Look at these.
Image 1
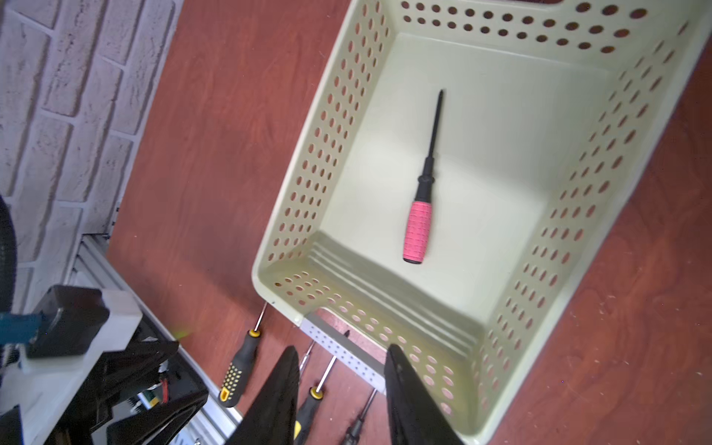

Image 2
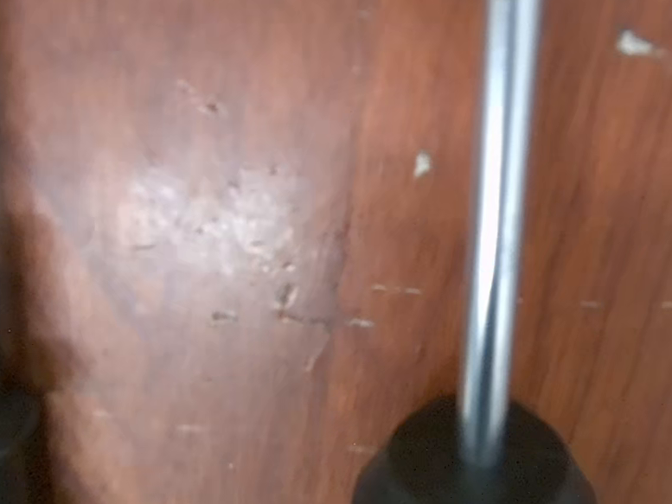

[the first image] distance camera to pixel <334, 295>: 26.3 cm
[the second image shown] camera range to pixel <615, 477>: 7.9 cm
